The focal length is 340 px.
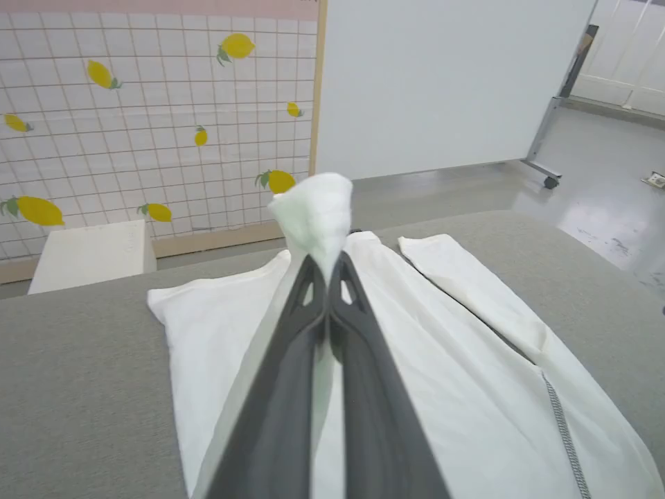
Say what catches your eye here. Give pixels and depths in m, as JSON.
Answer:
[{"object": "garment", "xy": [462, 389], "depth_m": 0.360}]

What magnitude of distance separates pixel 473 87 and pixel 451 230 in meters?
0.940

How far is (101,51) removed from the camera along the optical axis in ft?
2.063

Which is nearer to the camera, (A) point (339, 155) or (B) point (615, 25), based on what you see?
(A) point (339, 155)

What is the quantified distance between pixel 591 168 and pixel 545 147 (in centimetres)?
28.3

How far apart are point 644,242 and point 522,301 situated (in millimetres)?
1289

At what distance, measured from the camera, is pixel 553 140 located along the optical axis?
2.166m

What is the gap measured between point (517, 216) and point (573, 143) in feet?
6.466

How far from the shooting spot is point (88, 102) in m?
0.673

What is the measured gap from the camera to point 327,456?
0.922 feet

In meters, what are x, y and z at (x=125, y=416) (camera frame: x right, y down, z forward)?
(-0.186, 0.150, 0.296)

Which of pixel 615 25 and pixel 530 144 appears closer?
pixel 530 144

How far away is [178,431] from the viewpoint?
11.45 inches

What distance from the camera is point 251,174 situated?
93.1 centimetres

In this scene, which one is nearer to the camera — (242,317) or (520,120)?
(242,317)

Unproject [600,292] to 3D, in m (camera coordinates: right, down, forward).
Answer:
(0.394, 0.063, 0.513)

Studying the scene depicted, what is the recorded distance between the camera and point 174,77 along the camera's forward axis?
712 mm

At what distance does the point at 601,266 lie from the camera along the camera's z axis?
0.575 meters
